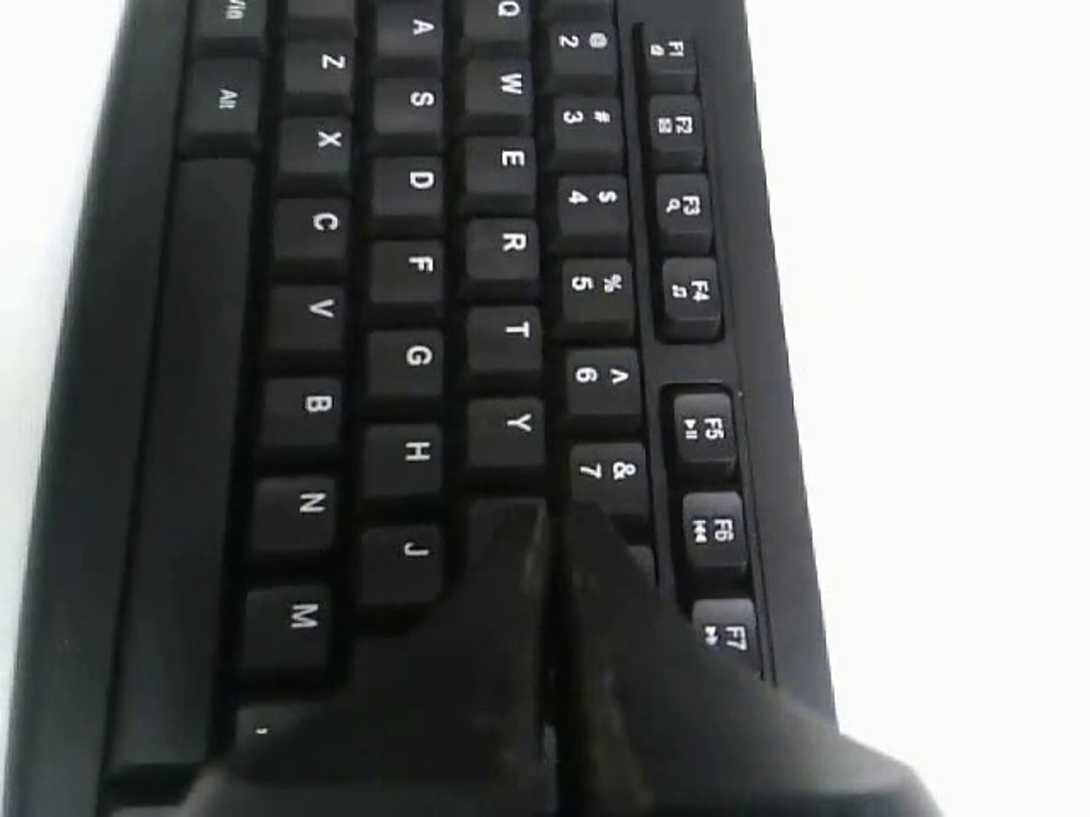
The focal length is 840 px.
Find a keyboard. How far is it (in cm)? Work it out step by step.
Pixel: (426, 262)
Opposite edges: (53, 408), (791, 408)
Span in the image = 791 − 53 = 738 px
Actual span ≈ 14.4 cm
Depth = focal length × actual span / span in the image = 840 × 14.4 / 738 = 16.4 cm
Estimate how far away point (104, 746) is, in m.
0.141
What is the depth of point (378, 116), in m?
0.178
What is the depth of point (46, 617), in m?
0.150
